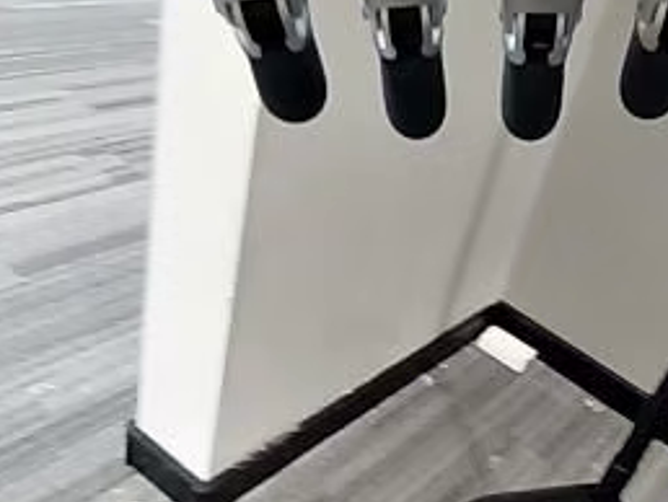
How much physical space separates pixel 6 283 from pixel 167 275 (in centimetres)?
40.4

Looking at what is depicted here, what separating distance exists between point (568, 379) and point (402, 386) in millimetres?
229

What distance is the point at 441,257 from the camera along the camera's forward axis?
33.70 inches

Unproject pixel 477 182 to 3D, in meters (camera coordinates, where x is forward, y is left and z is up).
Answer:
(0.832, -0.147, 0.072)

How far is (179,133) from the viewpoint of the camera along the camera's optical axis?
617 millimetres

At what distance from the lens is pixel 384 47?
0.568ft

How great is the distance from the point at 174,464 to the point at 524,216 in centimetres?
46.4

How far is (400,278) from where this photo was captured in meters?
0.816

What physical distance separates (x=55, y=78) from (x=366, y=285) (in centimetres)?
86.9

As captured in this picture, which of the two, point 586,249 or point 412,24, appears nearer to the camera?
point 412,24

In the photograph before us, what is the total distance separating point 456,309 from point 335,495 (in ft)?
0.849

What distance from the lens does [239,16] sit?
14.8 centimetres

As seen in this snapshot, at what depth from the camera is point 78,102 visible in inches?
55.20

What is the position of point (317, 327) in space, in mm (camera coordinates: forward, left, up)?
(756, 14, -70)

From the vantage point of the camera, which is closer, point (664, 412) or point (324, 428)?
point (664, 412)

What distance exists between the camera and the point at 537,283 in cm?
102.4

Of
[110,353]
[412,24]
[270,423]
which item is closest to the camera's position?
[412,24]

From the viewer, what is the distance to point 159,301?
2.320 feet

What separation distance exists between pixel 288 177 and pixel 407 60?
0.461 meters

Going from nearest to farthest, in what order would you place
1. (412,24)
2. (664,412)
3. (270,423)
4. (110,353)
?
(412,24), (664,412), (270,423), (110,353)

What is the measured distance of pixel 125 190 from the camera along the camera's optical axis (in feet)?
3.983

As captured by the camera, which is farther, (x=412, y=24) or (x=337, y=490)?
(x=337, y=490)

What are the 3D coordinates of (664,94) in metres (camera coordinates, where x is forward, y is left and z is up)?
(0.166, -0.070, 0.034)
